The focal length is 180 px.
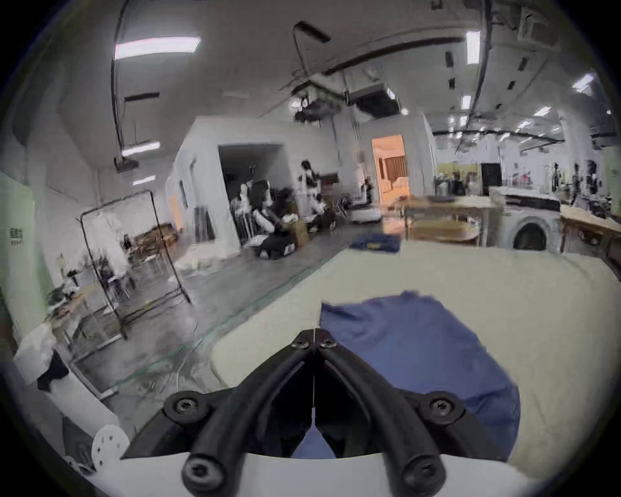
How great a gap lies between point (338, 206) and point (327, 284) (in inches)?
154.76

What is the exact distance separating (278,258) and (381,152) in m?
5.181

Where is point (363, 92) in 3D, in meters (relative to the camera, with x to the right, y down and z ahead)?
(1.407, -4.194, 3.637)

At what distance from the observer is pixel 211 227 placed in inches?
140.64

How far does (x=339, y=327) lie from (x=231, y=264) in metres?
2.799

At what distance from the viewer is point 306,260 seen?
251.8cm

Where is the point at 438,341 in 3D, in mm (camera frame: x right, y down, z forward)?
(309, 225, 339)

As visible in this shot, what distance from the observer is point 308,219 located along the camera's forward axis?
3718mm

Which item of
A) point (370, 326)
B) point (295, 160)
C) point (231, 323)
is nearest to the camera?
point (370, 326)

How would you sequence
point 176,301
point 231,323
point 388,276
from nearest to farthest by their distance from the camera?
point 388,276, point 231,323, point 176,301

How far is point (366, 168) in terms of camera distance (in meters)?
5.844

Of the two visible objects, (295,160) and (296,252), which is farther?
(295,160)

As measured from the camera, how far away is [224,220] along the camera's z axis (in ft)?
11.504

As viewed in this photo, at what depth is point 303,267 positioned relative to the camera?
2321 millimetres

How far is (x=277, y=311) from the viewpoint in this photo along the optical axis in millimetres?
595

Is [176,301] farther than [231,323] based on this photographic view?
Yes

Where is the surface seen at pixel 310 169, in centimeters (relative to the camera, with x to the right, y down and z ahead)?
(-0.4, -160.7, 351.0)

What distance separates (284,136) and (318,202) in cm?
234.5

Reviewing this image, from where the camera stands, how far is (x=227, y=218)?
3.541 meters

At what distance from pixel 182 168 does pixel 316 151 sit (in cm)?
389.4

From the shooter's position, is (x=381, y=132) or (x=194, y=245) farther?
(x=381, y=132)

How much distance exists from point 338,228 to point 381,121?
4356mm

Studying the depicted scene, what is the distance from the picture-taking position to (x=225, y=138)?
3248mm
